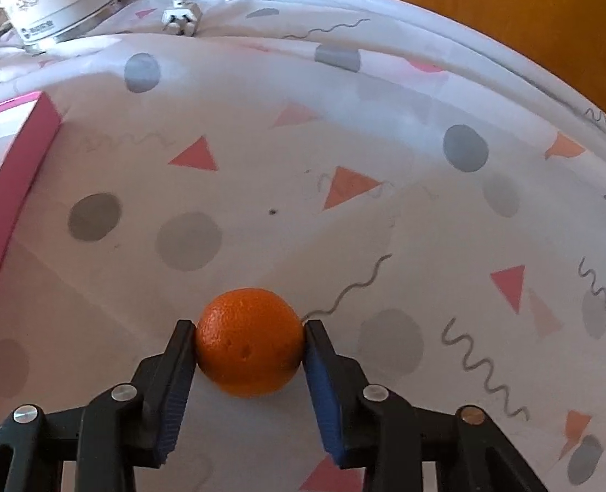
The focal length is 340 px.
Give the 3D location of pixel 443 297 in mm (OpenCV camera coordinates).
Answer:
(68, 24, 150)

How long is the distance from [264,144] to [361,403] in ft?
0.475

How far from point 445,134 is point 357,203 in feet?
0.257

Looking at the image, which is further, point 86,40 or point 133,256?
point 86,40

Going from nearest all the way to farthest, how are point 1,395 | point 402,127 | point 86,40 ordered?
1. point 1,395
2. point 402,127
3. point 86,40

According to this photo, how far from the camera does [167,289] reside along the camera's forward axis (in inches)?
5.42

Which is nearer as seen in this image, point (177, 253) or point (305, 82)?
point (177, 253)

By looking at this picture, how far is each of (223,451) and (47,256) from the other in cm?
12.9

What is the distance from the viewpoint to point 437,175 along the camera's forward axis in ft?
0.591

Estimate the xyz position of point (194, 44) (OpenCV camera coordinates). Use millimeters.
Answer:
(-68, -136, 189)

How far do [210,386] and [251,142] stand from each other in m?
0.128

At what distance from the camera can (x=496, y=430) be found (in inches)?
2.55

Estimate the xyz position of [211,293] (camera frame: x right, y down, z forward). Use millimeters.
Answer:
(-39, 21, 140)

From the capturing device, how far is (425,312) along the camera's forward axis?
14.6 cm

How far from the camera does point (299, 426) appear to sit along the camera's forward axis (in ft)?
0.386

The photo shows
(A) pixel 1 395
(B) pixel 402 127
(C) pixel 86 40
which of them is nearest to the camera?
(A) pixel 1 395

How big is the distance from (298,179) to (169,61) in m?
0.126

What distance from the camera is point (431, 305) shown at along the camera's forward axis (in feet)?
0.484

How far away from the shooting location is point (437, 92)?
0.181 metres

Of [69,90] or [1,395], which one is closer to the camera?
[1,395]

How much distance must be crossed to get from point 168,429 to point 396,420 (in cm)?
5.5

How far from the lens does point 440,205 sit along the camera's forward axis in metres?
0.172

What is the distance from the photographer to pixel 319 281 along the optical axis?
0.148 m
